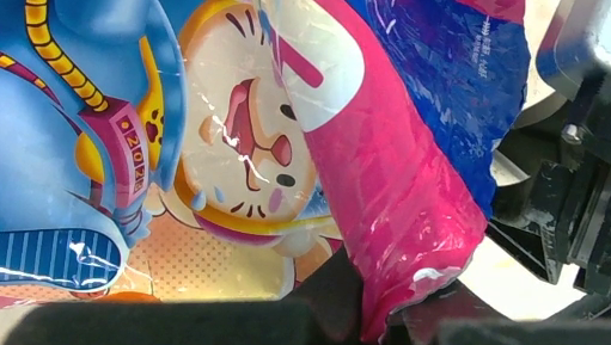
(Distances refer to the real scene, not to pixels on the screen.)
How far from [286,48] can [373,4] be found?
1.9 cm

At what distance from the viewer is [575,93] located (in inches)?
5.04

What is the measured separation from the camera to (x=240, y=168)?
5.86 inches

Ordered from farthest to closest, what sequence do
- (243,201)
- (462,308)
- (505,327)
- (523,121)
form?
1. (523,121)
2. (243,201)
3. (462,308)
4. (505,327)

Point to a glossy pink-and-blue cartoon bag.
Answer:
(228, 105)

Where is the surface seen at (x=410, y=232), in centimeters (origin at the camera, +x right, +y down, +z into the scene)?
(1.8, 1.0, 8.6)

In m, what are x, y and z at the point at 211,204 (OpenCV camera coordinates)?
(-0.026, 0.009, 0.152)

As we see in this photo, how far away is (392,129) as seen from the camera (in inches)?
3.45

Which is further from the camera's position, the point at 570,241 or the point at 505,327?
the point at 570,241

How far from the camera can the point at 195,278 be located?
0.517 ft

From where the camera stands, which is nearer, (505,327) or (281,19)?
(505,327)

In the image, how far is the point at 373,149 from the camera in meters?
0.09

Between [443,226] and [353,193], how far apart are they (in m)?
0.02

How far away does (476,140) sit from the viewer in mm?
102

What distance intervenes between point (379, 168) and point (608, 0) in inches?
3.06

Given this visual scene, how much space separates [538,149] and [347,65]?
0.542 ft

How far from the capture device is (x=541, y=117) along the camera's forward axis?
21.7cm

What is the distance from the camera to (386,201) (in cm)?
8.7
